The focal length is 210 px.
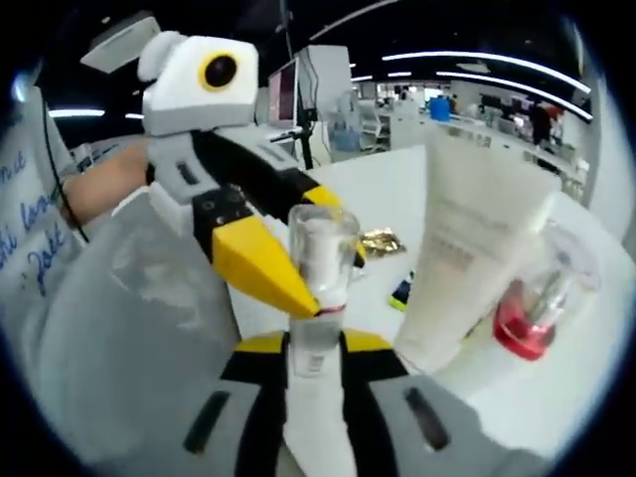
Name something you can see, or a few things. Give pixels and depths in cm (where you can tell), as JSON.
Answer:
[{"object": "white tube", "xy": [472, 258], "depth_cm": 7.0}, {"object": "red pump bottle", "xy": [537, 303]}]

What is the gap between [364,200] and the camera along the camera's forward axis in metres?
0.43

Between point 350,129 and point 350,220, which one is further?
point 350,129

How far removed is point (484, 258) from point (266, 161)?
0.13m

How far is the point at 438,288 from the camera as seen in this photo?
3.57 inches

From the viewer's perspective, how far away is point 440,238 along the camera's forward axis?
8.2 centimetres

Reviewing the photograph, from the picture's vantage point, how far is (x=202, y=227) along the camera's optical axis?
7.9 centimetres

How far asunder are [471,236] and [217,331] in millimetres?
264

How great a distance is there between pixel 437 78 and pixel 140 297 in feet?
19.79

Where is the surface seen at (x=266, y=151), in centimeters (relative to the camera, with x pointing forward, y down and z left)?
(12.7, -5.6, 3.2)

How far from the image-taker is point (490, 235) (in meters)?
0.06

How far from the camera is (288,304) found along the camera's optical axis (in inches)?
3.03

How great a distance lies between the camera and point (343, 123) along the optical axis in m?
3.58

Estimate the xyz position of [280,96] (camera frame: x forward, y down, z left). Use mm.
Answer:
(625, -509, 127)

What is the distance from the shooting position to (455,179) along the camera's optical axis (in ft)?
0.22

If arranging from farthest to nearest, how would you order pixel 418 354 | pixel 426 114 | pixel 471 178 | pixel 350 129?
1. pixel 350 129
2. pixel 426 114
3. pixel 418 354
4. pixel 471 178

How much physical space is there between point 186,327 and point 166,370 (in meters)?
0.07

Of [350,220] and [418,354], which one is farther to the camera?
[418,354]
